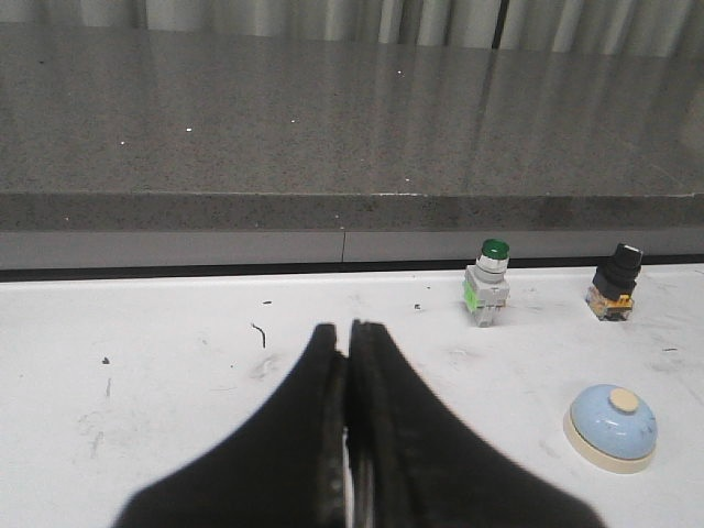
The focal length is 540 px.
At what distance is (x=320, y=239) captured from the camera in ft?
1.79

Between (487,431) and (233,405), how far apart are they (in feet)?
0.63

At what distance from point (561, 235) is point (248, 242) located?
0.34 metres

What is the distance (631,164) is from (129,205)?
54.8cm

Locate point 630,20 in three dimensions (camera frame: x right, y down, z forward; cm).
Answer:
(58.8, -46.4, 115.1)

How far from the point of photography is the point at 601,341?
1.656 ft

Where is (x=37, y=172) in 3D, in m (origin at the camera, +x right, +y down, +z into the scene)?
(-0.290, -0.062, 0.500)

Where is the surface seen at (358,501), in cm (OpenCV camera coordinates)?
(0.1, 4.5, 9.3)

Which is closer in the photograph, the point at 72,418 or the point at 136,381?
the point at 72,418

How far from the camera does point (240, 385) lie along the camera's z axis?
0.43 metres

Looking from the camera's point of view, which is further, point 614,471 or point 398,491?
point 614,471

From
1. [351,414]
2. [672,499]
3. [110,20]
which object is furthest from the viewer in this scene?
[110,20]

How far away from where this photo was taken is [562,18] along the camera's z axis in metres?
1.11

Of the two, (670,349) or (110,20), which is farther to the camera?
(110,20)

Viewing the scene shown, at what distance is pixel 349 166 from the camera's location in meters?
0.57

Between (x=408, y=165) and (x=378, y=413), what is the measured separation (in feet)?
1.69

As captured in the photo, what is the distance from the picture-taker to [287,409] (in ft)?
0.27

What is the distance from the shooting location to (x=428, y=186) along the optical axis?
1.781 feet

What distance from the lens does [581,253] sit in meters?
0.61

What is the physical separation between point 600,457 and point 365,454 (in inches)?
14.42

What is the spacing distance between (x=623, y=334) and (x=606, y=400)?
146 mm

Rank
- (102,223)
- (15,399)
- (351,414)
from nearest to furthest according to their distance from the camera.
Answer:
(351,414) < (15,399) < (102,223)

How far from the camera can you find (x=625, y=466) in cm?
38.3
